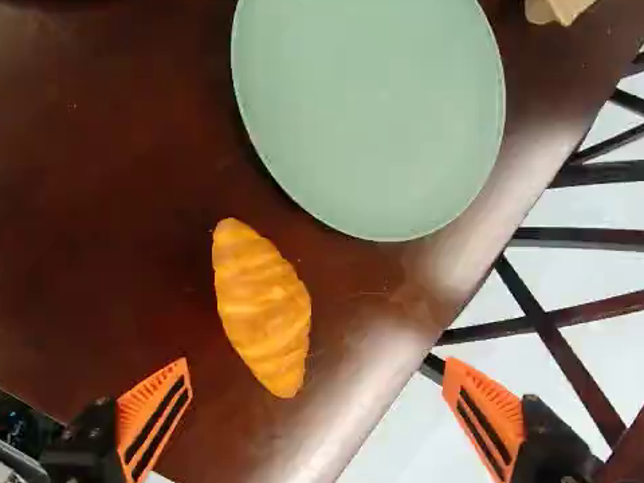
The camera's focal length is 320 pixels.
From the camera's viewpoint, the farther of the table and the plate is the plate.
The estimated width of the croissant is 0.067 meters.
The true length of the croissant, not its pixel size, is 0.128 meters.
Straight-line distance, the croissant to the plate: 0.202 meters.
